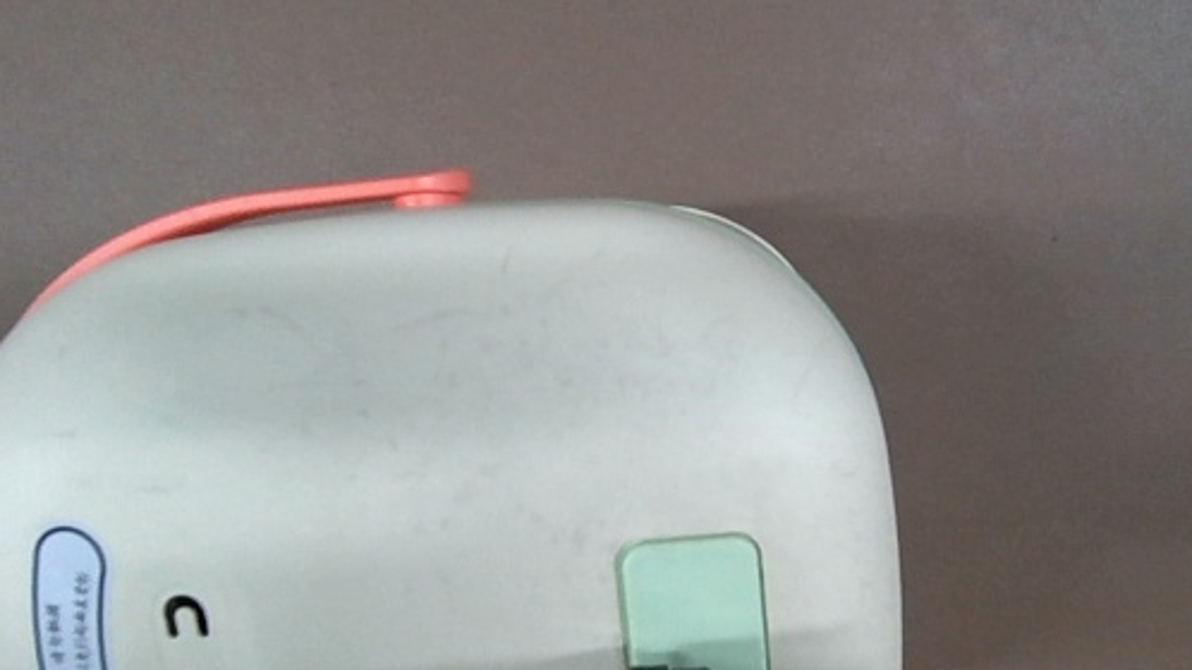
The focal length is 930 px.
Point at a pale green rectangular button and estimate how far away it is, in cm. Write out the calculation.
Position in the image: (700, 613)
Edges: (625, 653), (766, 642)
Apparent size = √((766 - 625)² + (653 - 642)²) = 141 px
Physical size ≈ 2.5 cm
Depth = focal length · physical size / apparent size = 930 · 2.5 / 141 = 16.5 cm
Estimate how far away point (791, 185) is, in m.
0.33
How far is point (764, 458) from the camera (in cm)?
16.4
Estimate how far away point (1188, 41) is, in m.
0.31
